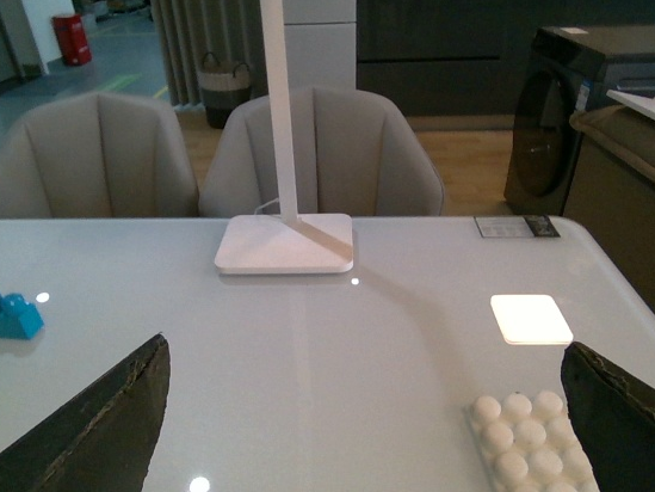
(1) In the actual world, the spot at (582,94) is how far from the spot at (550,424) (millimeters)?
Solution: 1642
(2) How far back from the spot at (550,424) is the spot at (2,214) along the optical axis (millimeters)?
Solution: 496
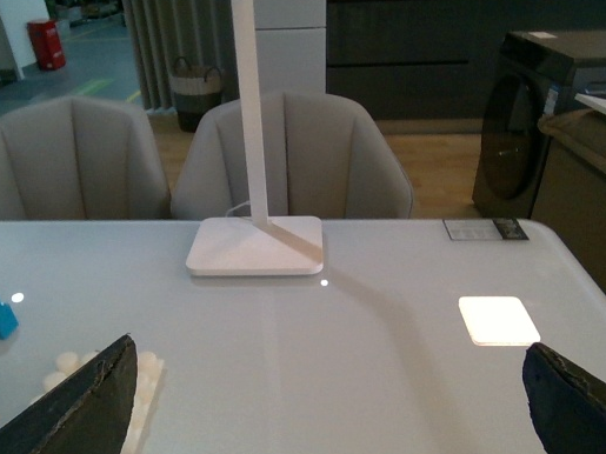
(3) In the actual world, the spot at (571,368) is how far from the spot at (272,172) (millimeters)?
Solution: 1049
(4) How far back from the spot at (571,368) is the spot at (115,151) along the optical axis (millimeters)?
Solution: 930
